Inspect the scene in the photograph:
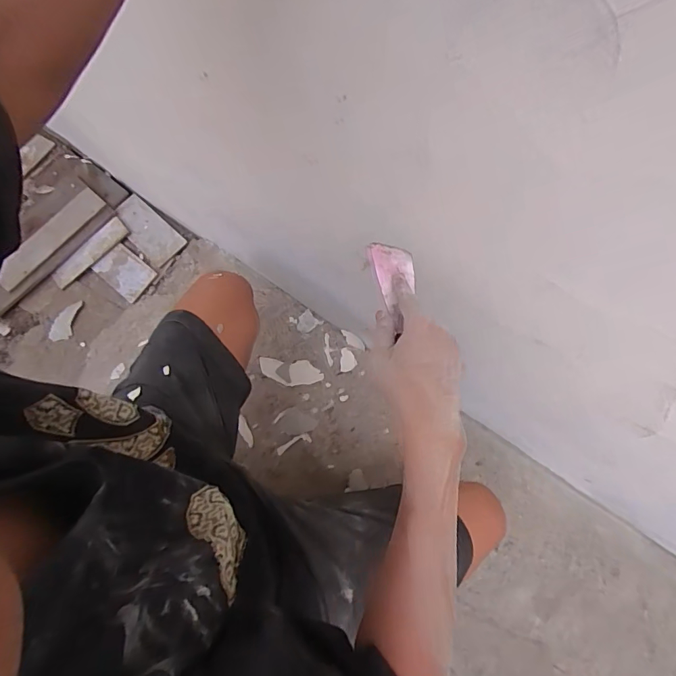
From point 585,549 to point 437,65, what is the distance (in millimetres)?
817

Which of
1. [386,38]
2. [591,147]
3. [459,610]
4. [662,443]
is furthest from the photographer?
[459,610]

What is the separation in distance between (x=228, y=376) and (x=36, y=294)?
614 mm

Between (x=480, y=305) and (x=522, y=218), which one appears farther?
(x=480, y=305)

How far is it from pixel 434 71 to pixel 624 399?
40.0 cm

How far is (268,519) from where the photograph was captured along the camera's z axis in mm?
542

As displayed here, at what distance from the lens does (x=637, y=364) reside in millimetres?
435

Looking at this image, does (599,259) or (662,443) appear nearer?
(599,259)

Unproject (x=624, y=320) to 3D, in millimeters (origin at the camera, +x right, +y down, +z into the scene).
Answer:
(264, -16, 401)

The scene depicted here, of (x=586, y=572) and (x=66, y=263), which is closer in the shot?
(x=586, y=572)

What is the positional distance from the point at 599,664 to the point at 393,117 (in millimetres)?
884

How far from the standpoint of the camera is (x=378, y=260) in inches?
16.87

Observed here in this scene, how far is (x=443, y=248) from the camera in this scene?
0.451 meters

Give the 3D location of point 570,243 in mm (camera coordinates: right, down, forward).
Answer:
(196, -80, 367)

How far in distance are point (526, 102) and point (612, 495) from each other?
2.156 ft

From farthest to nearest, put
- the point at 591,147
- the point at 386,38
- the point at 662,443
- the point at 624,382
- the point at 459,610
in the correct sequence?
1. the point at 459,610
2. the point at 662,443
3. the point at 624,382
4. the point at 386,38
5. the point at 591,147

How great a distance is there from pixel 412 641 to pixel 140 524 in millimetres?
200

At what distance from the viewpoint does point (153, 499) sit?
0.306 m

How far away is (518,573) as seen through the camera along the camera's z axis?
76.9 cm

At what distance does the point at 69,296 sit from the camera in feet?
3.226

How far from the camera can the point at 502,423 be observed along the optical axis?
73.1 cm

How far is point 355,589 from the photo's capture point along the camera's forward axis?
527 mm

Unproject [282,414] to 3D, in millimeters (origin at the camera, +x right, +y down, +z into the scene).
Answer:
(-109, 150, 863)
